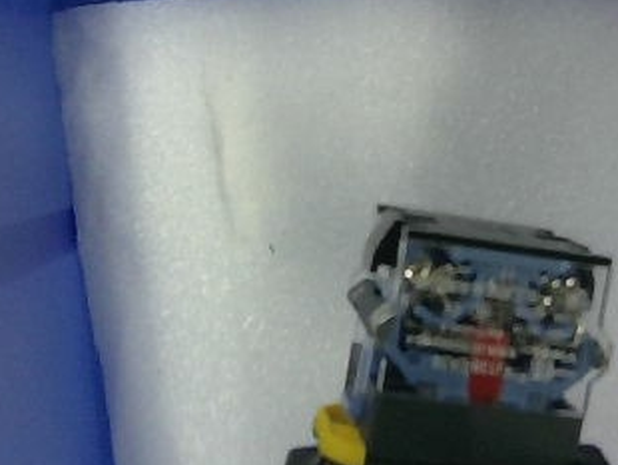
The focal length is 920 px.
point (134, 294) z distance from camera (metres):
0.25
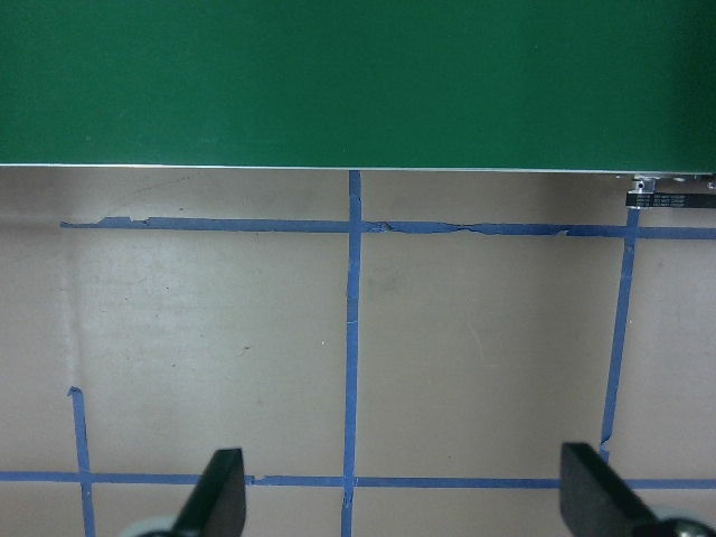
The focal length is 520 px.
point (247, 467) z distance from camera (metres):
0.48
